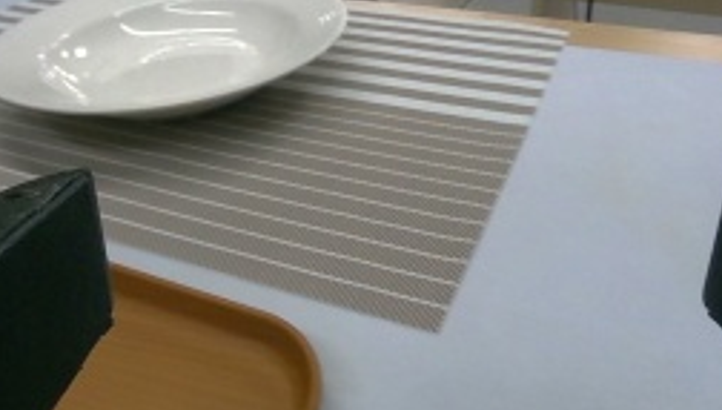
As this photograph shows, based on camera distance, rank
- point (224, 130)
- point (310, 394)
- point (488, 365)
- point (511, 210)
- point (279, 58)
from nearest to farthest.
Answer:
point (310, 394) → point (488, 365) → point (511, 210) → point (224, 130) → point (279, 58)

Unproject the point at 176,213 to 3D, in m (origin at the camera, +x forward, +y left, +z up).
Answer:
(0.281, 0.083, -0.004)

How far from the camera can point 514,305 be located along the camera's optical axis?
8.94 inches

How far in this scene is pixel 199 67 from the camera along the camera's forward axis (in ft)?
1.291

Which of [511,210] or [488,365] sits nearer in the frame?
[488,365]

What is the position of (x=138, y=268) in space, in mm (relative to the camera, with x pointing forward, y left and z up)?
(253, 90, -26)

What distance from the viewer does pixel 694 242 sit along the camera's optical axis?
24.8cm

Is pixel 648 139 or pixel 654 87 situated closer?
pixel 648 139

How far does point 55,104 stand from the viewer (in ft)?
0.992

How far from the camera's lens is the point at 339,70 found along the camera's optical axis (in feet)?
1.291

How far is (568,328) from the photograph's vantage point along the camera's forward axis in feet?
0.710

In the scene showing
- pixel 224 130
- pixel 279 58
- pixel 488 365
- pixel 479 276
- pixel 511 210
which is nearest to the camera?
pixel 488 365

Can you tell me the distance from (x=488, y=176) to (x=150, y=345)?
166mm

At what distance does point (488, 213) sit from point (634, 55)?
0.196 meters

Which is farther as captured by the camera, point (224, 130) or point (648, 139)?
point (224, 130)

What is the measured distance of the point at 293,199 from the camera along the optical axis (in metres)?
0.285

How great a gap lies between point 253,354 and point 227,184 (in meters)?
0.112

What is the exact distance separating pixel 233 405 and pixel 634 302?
144mm

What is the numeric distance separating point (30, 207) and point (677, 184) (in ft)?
0.914

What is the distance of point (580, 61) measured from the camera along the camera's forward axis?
38.8 centimetres

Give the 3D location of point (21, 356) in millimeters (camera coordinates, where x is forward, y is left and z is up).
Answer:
(62, 34, -15)

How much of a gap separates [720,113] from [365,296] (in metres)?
0.228

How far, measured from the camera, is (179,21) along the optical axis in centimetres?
43.3
